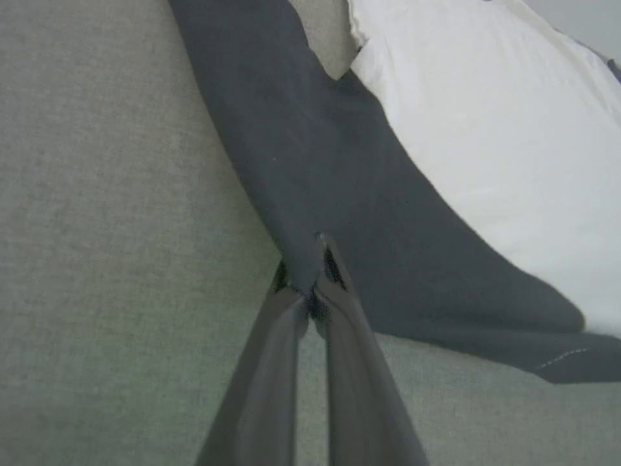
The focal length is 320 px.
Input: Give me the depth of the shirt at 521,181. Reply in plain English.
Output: The shirt at 521,181 appears at a camera distance of 0.233 metres.
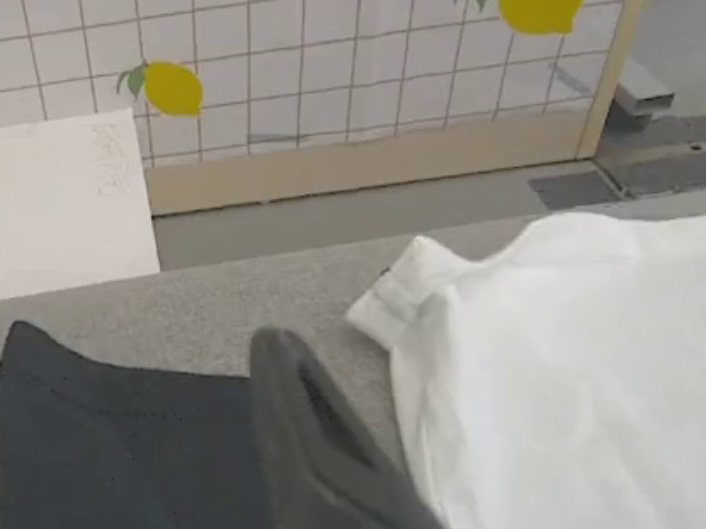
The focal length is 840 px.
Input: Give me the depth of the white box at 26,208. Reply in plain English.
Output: The white box at 26,208 appears at a camera distance of 0.693 metres.
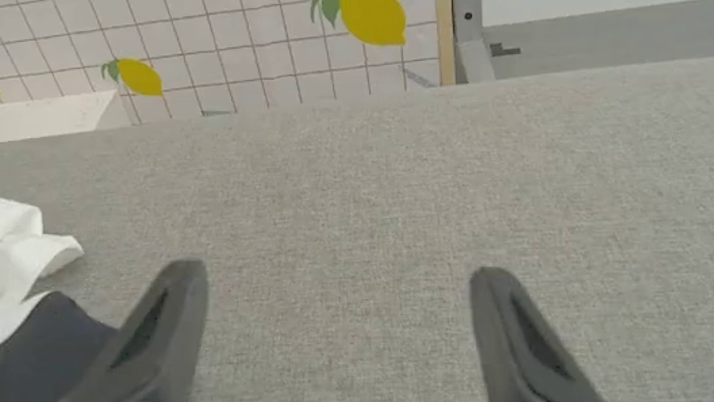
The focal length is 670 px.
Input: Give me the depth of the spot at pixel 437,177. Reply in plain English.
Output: The spot at pixel 437,177 appears at a camera distance of 0.317 metres.
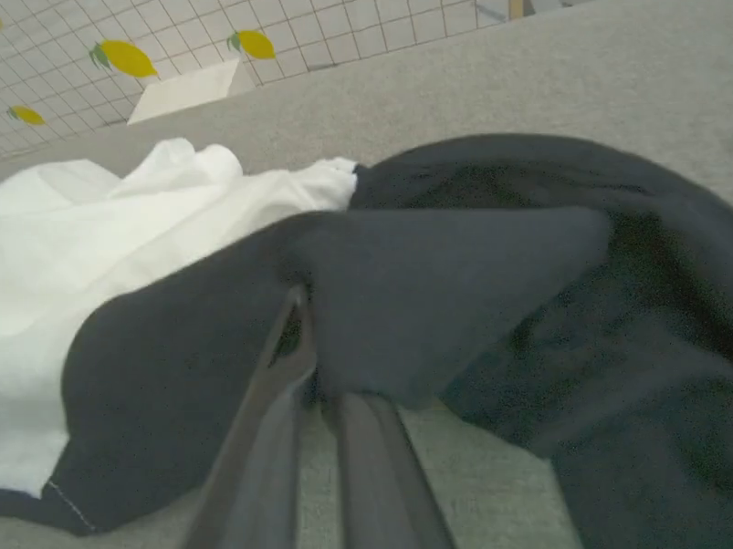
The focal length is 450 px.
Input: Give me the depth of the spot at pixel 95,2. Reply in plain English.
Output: The spot at pixel 95,2 appears at a camera distance of 0.701 metres.
